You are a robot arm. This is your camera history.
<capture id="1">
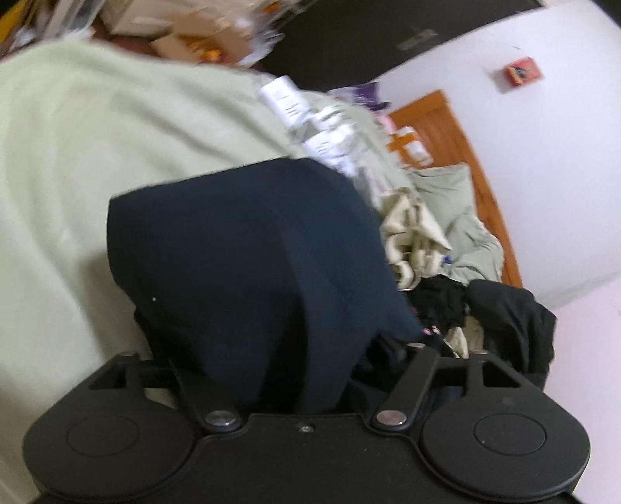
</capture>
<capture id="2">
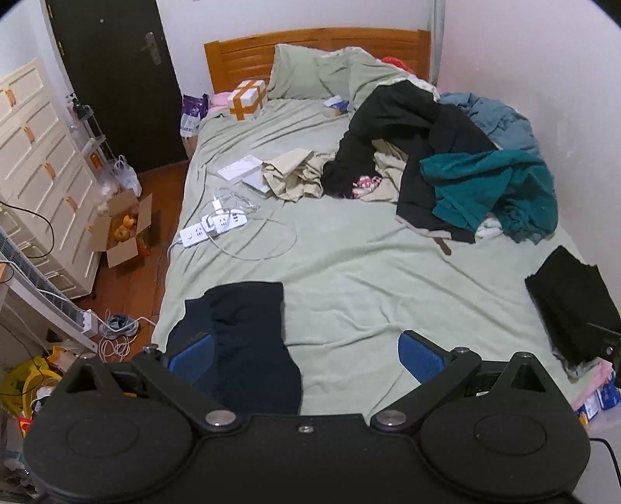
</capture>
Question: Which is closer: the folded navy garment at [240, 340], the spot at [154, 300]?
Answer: The folded navy garment at [240, 340] is closer.

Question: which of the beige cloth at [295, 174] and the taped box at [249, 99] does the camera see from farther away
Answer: The taped box is the more distant one.

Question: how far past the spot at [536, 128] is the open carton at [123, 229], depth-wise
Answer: By about 62.0 centimetres.

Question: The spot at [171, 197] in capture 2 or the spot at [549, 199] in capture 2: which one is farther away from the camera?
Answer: That would be the spot at [171, 197] in capture 2.

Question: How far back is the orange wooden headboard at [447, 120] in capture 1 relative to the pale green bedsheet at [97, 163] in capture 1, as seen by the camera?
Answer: Close to 115.5 centimetres.

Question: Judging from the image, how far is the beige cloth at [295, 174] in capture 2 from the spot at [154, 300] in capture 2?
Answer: Roughly 96.9 centimetres in a straight line.

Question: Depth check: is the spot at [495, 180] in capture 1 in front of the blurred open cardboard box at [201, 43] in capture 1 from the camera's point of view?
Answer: No.

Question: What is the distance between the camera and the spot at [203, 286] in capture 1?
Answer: It's about 7.7 centimetres away.

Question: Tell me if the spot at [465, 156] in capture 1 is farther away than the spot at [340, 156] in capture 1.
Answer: Yes.

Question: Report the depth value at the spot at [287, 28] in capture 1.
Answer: Estimated at 140.6 centimetres.

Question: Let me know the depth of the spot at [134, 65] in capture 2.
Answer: It's 130.2 centimetres away.

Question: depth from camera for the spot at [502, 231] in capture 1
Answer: Depth: 142.1 centimetres.

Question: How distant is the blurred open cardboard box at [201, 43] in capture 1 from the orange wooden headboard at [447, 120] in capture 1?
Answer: approx 133.1 centimetres

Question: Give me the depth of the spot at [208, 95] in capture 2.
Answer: It's about 147.7 centimetres away.

